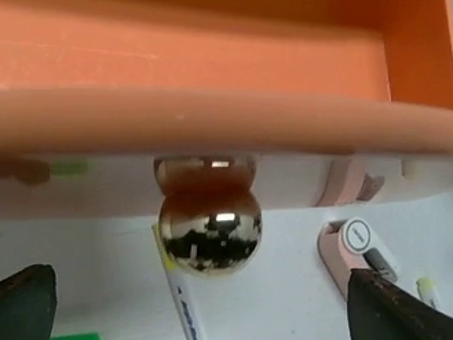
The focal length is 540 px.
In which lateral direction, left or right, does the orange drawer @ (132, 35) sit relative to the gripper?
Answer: Confirmed: left.
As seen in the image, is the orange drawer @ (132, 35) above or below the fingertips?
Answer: The orange drawer @ (132, 35) appears above the fingertips in the image.
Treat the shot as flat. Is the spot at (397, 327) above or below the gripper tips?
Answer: In the shot, the spot at (397, 327) is below the gripper tips.
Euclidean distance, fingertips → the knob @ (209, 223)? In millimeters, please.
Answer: approx 42 millimeters
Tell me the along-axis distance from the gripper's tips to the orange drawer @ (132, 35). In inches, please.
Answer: 2.1 inches in the pointing direction.
